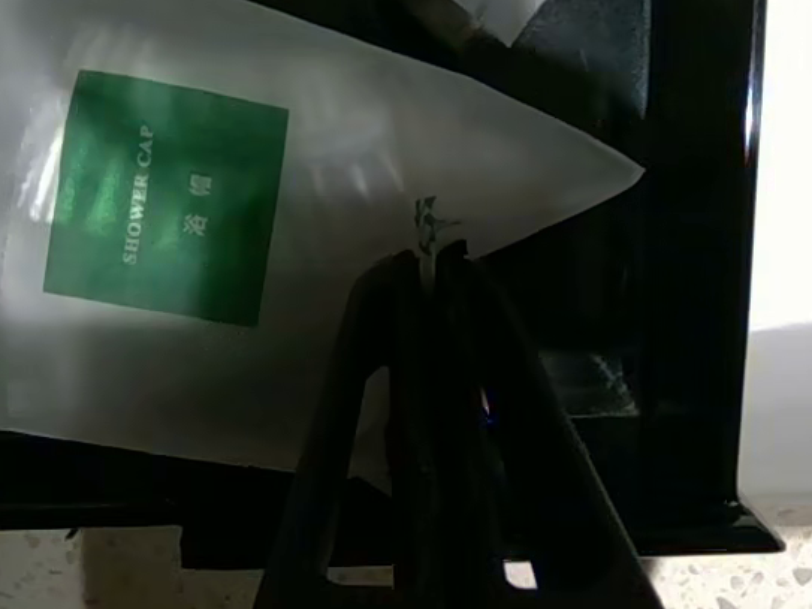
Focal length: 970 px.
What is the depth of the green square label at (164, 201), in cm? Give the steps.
True span ≈ 3.4 cm
Edge pixels: (147, 308), (183, 87)
Apparent span = √((183 − 147)² + (308 − 87)²) = 224 px
Depth = focal length × true span ÷ apparent span = 970 × 3.4 ÷ 224 = 14.7 cm
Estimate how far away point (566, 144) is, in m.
0.15
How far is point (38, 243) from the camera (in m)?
0.15
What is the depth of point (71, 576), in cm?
20.5
